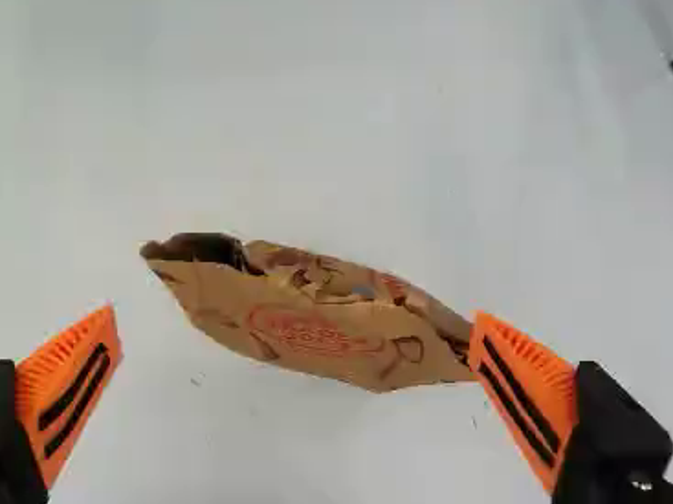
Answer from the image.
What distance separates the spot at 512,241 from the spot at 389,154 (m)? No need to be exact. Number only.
0.27
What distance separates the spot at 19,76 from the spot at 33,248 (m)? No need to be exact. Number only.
0.32
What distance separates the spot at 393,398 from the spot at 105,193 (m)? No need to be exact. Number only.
0.61
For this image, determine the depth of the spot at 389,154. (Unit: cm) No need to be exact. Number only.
80
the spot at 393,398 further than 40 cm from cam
yep
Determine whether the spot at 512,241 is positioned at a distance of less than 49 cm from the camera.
nope
